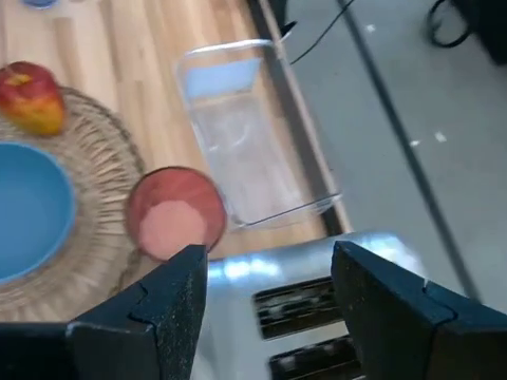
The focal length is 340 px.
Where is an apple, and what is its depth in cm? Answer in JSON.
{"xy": [24, 86], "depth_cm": 38.4}
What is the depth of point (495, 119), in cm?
188.5
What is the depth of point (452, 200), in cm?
163.8
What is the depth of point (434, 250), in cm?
152.3
